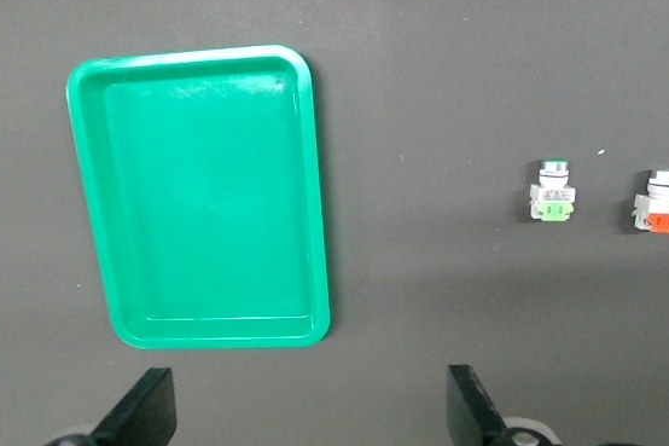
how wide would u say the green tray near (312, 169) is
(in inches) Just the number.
10.6
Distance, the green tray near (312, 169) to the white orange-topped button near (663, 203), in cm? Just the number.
35.8
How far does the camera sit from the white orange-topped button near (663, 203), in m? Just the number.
0.469
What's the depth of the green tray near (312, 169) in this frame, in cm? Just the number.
49.0
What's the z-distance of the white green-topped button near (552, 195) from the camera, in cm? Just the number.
47.6
